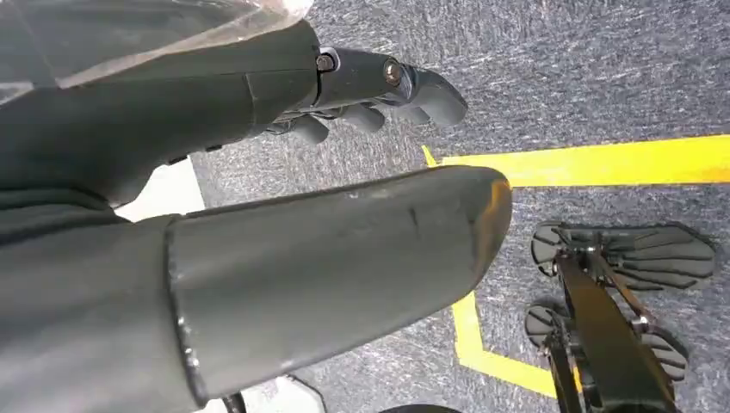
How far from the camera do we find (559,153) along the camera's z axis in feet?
1.761

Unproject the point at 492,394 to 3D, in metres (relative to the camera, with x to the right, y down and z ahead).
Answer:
(0.252, 0.386, 0.784)

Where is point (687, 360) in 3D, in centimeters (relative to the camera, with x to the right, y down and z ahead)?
(44.1, 20.7, 51.7)

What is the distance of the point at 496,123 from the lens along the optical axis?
0.584 metres

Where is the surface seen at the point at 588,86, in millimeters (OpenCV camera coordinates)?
(282, -167, 486)

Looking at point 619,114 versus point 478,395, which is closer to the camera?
point 619,114

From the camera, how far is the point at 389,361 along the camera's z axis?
38.10 inches

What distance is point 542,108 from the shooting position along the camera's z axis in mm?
532

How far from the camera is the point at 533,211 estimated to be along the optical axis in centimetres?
59.1

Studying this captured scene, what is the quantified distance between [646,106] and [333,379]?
1.091 metres

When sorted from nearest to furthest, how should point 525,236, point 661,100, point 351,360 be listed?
point 661,100 → point 525,236 → point 351,360

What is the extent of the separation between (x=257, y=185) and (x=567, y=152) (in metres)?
0.848

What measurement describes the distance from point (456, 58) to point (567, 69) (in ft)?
0.551

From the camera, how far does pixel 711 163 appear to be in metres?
0.434

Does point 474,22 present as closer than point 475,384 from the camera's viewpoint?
Yes

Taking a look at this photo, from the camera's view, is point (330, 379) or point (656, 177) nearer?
point (656, 177)

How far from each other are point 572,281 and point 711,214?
0.191m

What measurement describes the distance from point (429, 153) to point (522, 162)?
173mm

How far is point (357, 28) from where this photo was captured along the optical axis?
2.262ft

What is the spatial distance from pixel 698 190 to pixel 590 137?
0.452 ft

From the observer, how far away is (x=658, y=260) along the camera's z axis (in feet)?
1.605

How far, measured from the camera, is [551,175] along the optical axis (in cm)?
55.5

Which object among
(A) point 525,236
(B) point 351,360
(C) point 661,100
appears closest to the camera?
(C) point 661,100
